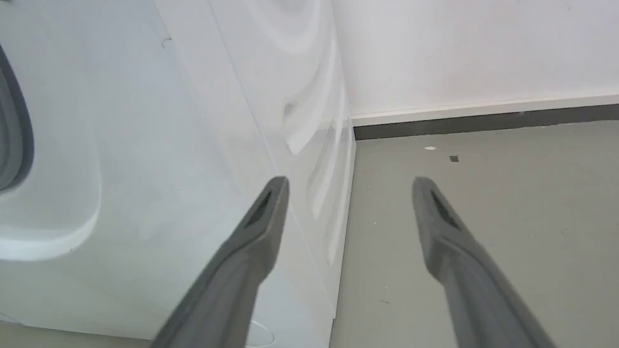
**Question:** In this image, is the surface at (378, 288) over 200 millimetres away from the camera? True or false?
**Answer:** true

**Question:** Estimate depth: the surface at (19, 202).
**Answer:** 326 millimetres

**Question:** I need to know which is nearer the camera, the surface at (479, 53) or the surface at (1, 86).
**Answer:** the surface at (1, 86)

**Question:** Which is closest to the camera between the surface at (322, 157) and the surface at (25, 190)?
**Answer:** the surface at (25, 190)

